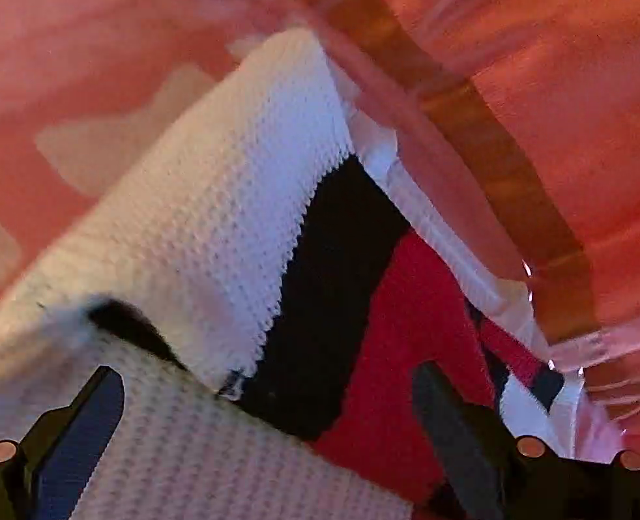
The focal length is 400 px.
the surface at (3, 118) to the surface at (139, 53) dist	87 millimeters
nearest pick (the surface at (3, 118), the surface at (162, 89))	The surface at (3, 118)
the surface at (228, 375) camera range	144 millimeters
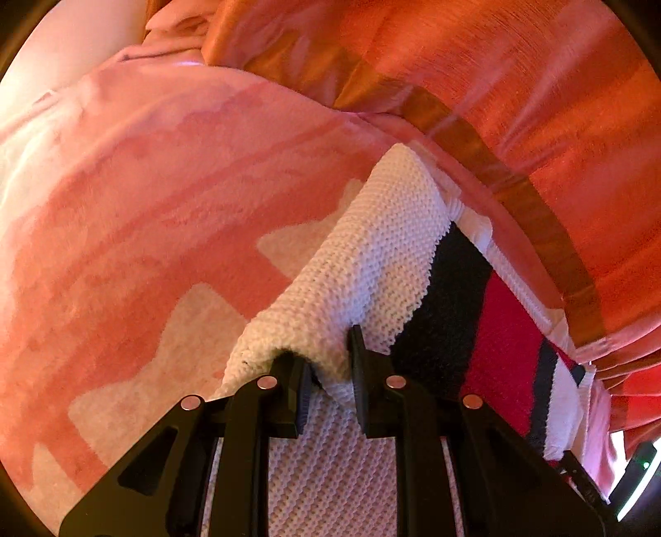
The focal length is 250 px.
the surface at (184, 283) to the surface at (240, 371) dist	55 millimeters
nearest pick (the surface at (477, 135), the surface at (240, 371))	The surface at (240, 371)
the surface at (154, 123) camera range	143 millimeters
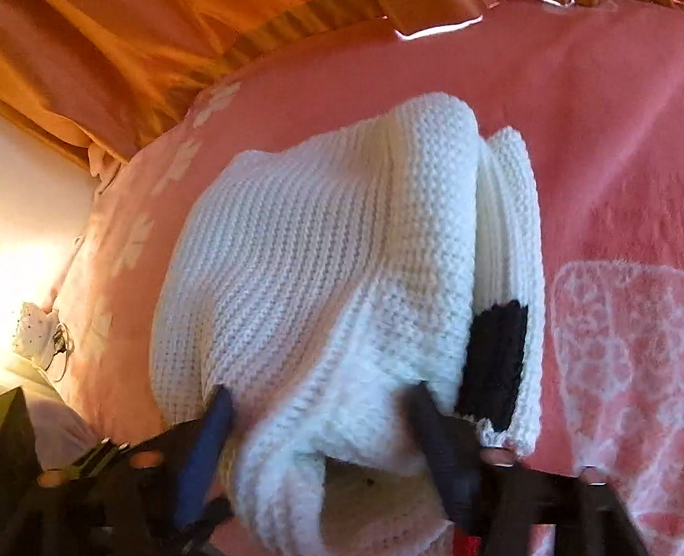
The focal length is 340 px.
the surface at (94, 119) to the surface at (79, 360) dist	481 millimeters
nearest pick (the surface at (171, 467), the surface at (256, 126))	The surface at (171, 467)
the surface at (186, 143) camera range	525 millimeters
